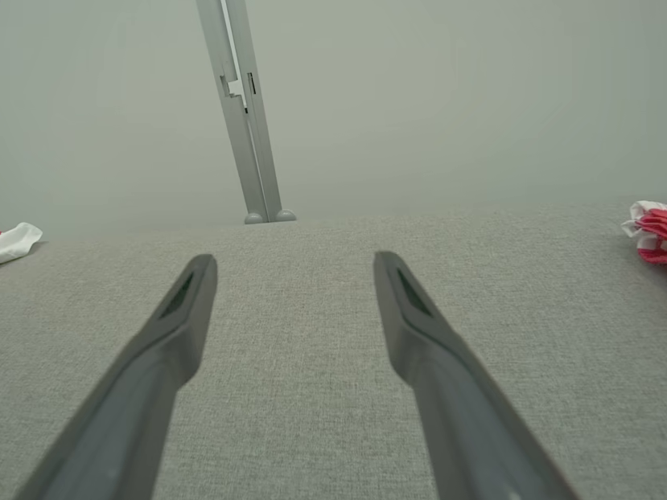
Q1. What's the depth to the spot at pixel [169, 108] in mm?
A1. 685 mm.

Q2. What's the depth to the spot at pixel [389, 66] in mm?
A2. 633 mm.

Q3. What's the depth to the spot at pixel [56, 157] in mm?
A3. 747 mm.

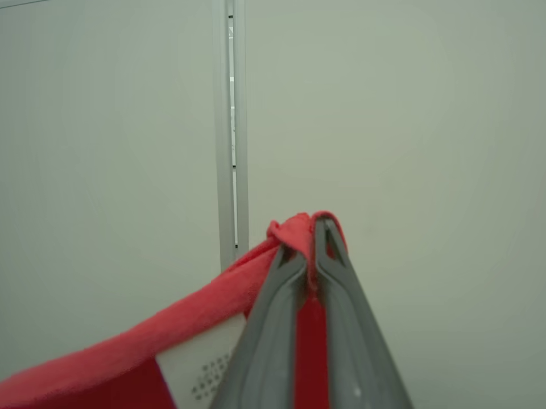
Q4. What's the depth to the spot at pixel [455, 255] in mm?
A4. 625 mm.

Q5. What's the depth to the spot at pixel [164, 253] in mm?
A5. 790 mm.

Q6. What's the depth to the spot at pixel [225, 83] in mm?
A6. 706 mm.

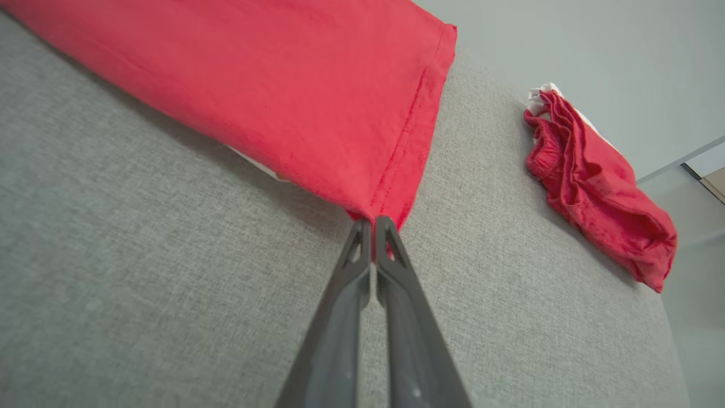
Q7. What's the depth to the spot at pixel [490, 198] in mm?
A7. 192 mm.

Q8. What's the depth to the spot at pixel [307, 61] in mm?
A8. 167 mm.

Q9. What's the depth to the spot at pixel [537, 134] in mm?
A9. 259 mm.

